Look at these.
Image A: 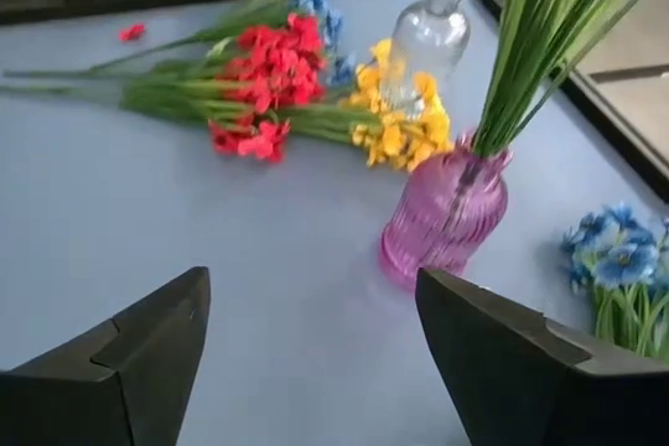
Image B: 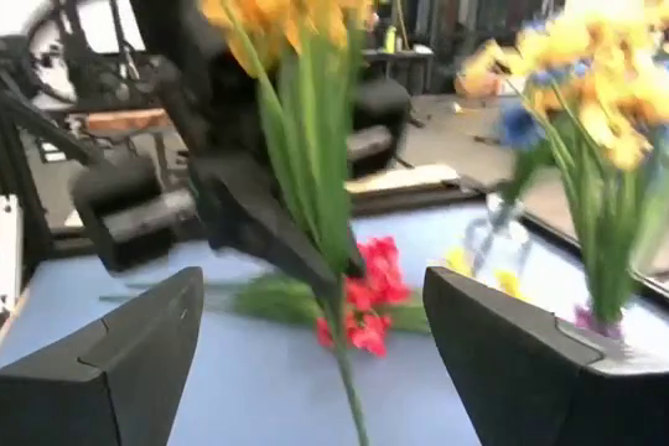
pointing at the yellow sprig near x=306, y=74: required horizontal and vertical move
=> 0.1in to the left, 2.1in up
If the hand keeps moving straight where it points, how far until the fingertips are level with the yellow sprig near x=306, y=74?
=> 2.5in
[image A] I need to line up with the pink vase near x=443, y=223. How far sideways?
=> 3.2in to the right
